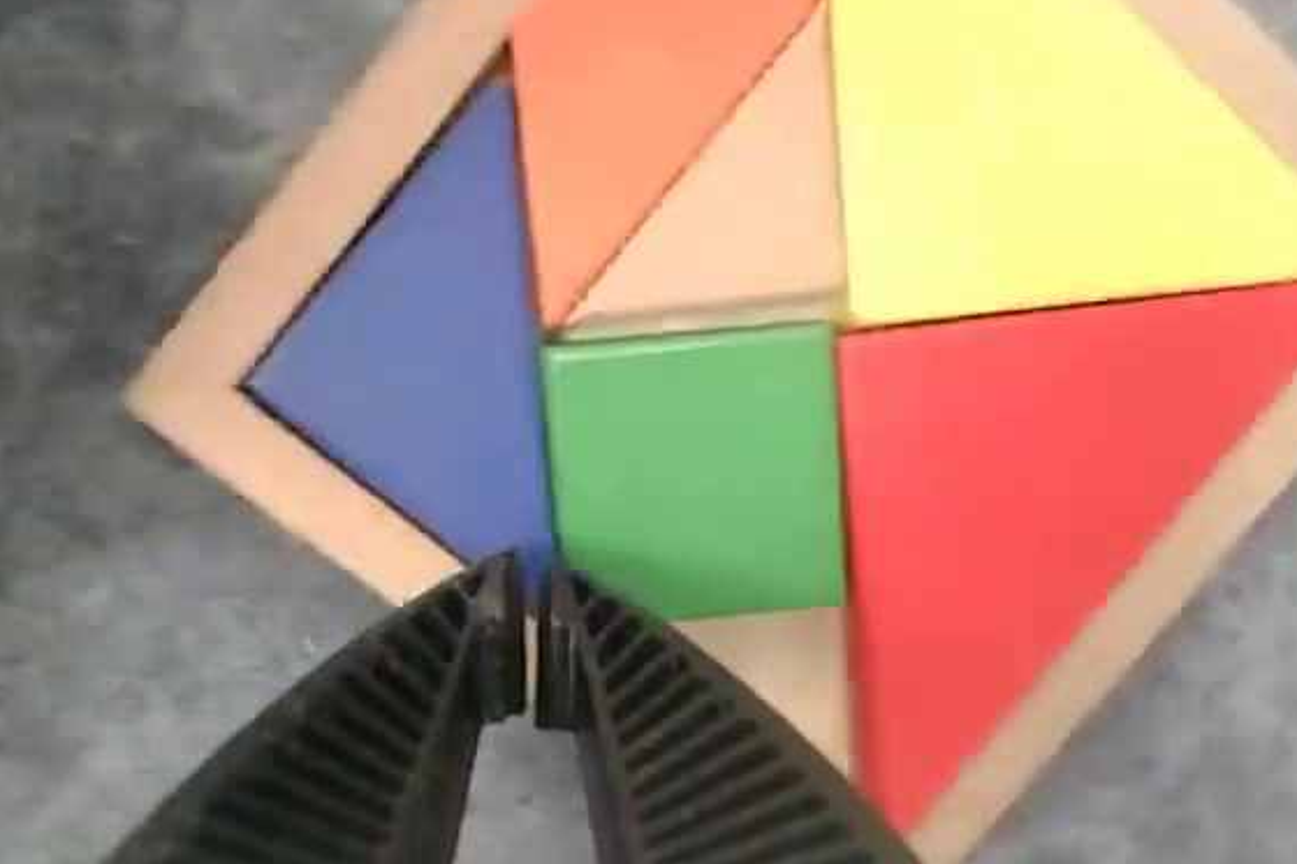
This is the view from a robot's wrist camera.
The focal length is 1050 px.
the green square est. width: 3.4 cm
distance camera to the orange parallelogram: 12.3 cm
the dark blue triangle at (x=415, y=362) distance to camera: 12.3 cm
